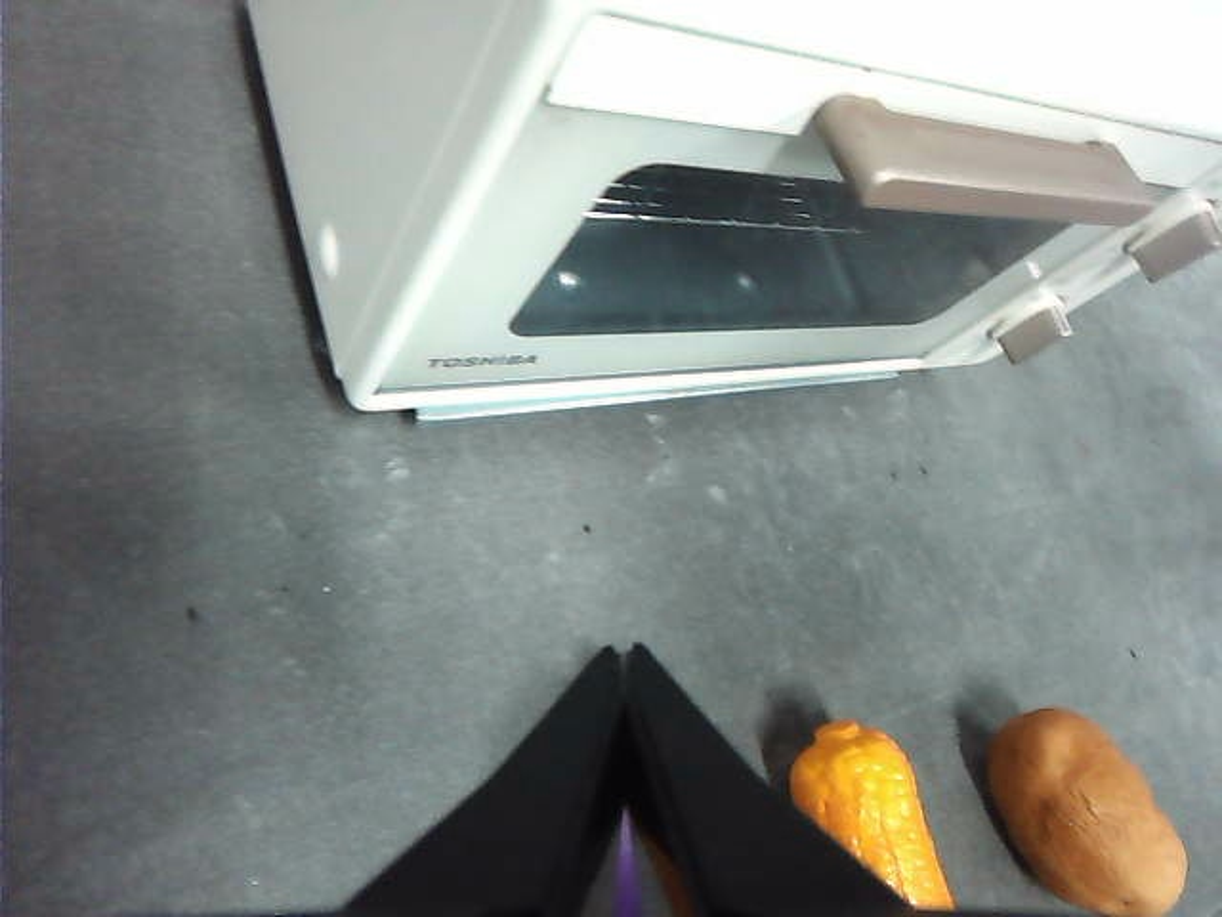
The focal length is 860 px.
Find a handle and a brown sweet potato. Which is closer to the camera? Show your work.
Handle: pixel (902, 161), depth ≈ 21.7 cm
Brown sweet potato: pixel (1083, 820), depth ≈ 35.9 cm
Depths: 21.7 < 35.9
Closer to the camera: handle
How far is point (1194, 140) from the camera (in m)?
0.32
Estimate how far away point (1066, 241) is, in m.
0.38
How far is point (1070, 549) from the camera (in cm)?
51.1
